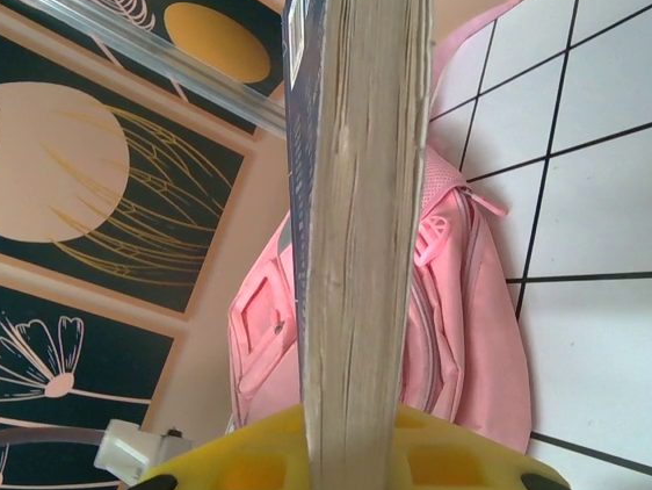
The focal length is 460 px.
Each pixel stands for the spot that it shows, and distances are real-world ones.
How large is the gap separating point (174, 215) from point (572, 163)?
639 millimetres

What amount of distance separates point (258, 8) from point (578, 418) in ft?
2.05

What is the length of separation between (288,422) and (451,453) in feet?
0.09

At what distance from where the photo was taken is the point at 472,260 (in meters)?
0.34

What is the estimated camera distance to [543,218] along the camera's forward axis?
32.6 centimetres

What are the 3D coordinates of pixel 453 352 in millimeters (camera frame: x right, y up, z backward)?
(83, -70, -294)

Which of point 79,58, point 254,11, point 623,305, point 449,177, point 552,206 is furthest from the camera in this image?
point 79,58

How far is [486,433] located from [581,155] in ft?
0.66

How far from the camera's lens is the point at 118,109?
0.77 meters

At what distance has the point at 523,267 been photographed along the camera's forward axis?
32.5cm

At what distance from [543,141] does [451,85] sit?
0.618 ft

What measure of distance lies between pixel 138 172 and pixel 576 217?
68.0 centimetres

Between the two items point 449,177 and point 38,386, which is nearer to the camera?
point 449,177

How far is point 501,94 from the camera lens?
16.77 inches

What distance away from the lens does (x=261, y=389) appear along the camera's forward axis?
485 millimetres

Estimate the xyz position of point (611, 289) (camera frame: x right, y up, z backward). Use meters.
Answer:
(0.167, -0.026, -0.262)

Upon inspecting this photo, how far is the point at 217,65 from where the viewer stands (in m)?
0.80

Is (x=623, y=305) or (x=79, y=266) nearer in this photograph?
(x=623, y=305)

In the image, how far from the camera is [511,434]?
0.27 metres

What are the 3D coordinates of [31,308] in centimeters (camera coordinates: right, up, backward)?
(-43.6, -9.4, -68.1)

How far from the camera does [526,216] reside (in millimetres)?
342

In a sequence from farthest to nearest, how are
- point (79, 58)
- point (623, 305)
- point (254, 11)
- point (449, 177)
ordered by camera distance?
point (79, 58)
point (254, 11)
point (449, 177)
point (623, 305)

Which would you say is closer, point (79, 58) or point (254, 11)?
point (254, 11)
